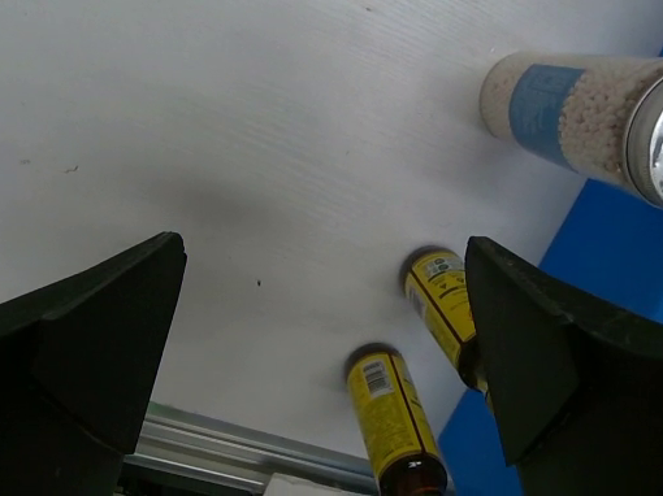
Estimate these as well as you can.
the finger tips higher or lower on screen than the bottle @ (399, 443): Higher.
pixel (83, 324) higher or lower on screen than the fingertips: Lower.
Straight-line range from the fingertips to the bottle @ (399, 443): 17.7 centimetres.
